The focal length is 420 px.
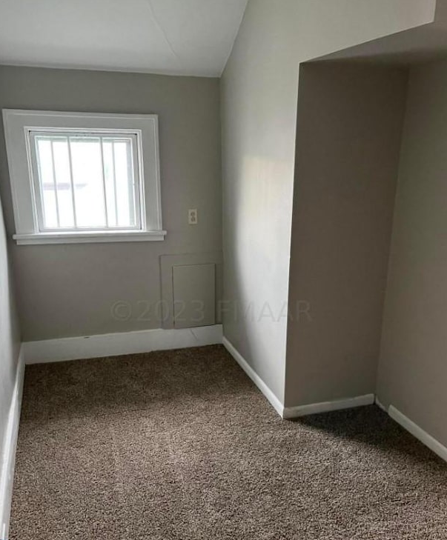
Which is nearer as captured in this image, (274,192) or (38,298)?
(274,192)

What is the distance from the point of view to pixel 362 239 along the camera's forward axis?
2325 mm

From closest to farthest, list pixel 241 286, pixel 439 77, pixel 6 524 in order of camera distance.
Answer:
pixel 6 524 < pixel 439 77 < pixel 241 286

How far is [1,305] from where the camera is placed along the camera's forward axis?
90.2 inches

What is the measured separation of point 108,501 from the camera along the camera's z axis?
1.82 metres

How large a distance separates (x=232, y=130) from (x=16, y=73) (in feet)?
4.70

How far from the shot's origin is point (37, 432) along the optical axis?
2.31m

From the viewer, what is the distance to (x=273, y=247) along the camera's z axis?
244 cm

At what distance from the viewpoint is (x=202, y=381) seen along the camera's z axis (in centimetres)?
289

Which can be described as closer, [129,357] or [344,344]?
[344,344]

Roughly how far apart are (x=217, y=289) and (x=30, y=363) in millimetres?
1515

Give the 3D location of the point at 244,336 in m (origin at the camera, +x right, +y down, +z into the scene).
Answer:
(0.15, 0.48, 3.02)

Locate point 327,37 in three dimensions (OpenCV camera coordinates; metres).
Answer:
(0.44, -0.99, 1.79)

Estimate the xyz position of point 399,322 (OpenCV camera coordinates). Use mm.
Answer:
(988, 296, 2370)

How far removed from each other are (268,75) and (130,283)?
69.3 inches

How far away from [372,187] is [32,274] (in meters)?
2.33

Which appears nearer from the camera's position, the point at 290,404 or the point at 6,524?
the point at 6,524

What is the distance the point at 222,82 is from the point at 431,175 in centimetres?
164

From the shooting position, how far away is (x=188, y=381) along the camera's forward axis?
9.48ft

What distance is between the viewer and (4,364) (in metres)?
2.15

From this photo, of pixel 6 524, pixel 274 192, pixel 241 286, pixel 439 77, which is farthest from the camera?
pixel 241 286

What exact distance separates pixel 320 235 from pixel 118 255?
1.57 m

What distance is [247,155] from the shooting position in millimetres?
2697
